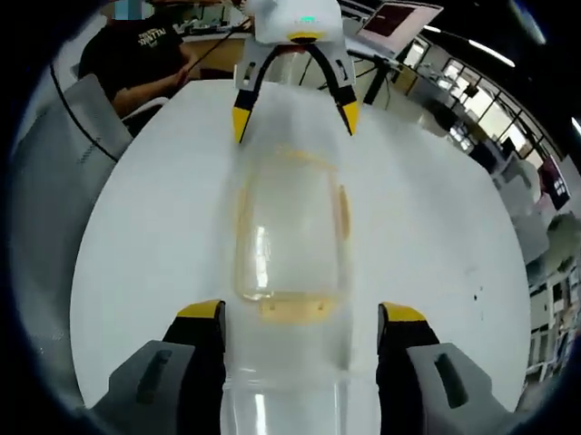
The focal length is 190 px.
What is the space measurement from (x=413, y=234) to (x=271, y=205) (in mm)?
192

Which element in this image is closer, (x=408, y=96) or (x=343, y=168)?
(x=343, y=168)

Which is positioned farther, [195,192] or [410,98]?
[410,98]

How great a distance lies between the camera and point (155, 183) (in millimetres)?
185

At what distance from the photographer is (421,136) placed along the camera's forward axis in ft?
1.391

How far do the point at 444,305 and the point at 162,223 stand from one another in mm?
360

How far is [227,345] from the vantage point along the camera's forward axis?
0.129 metres

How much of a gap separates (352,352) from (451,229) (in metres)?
0.271

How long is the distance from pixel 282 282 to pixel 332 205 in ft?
0.351

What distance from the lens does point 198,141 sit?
0.758ft

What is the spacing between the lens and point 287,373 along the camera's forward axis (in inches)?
4.97

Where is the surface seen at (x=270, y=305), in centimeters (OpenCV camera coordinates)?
(-2.4, 7.4, 15.4)

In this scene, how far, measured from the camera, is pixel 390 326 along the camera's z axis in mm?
74

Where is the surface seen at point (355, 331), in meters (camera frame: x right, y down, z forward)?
(0.055, 0.106, 0.156)

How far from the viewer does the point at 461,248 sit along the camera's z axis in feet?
0.803

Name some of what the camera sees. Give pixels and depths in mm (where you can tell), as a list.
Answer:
- laptop (399, 18)
- lid (286, 390)
- container (290, 227): 196 mm

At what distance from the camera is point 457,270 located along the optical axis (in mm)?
219

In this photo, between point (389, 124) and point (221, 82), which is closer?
point (221, 82)
